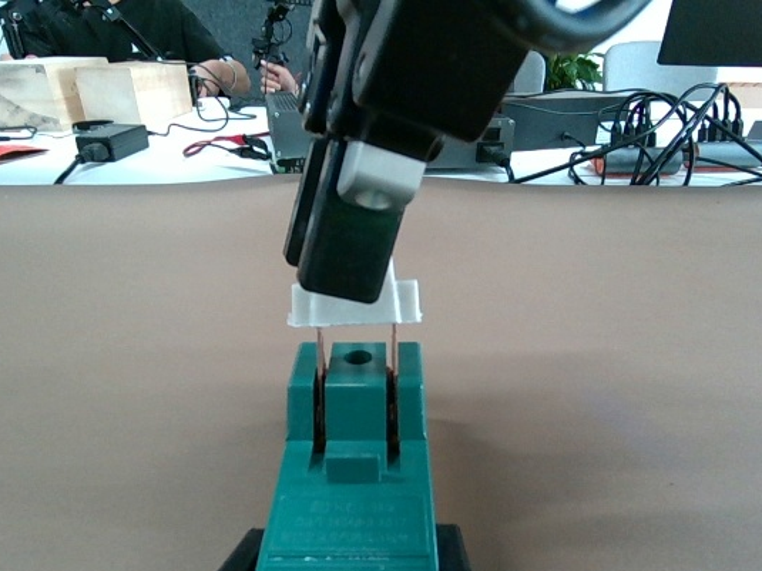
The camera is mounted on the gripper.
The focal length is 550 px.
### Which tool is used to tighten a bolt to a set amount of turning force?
A torque wrench

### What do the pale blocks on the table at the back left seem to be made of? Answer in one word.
Wood

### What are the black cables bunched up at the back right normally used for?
They carry power or signals between pieces of equipment.

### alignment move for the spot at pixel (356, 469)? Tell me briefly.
Jog 2 mm right and 30 mm up.

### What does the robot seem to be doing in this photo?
Lining up a two-pronged part with slots

